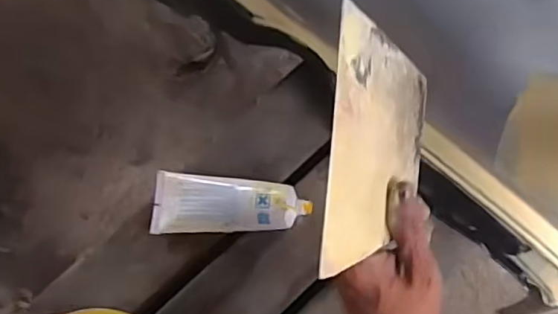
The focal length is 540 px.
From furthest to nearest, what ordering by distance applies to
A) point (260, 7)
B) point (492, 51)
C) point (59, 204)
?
point (59, 204) → point (260, 7) → point (492, 51)

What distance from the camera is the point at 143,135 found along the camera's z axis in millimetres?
1213

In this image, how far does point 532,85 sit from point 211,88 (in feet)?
2.96

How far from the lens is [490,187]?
44.3 centimetres

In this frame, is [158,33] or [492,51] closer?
[492,51]

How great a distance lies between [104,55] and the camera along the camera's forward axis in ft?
4.13

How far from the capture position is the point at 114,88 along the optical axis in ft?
4.11

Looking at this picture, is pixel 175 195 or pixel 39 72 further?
pixel 39 72

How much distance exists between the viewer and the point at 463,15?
39.3 cm

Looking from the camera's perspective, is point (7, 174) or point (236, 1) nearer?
point (236, 1)

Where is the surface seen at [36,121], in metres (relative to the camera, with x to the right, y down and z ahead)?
(-0.502, -0.070, 1.241)

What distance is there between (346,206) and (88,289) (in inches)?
12.85

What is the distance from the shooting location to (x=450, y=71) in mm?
414

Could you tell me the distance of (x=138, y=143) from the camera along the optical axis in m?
1.21

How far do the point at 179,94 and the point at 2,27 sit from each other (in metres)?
0.43

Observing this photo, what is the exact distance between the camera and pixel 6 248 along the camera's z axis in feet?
3.90

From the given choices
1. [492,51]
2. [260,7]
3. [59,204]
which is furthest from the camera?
[59,204]

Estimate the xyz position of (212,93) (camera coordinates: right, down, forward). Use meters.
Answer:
(-0.138, -0.135, 1.223)

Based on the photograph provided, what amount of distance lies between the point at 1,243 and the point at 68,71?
38.5 cm

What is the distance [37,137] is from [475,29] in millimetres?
1055

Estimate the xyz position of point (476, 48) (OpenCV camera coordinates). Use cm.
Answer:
(14.7, -8.1, 39.7)

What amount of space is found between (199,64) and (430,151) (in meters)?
0.84

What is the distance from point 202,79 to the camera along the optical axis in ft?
4.01
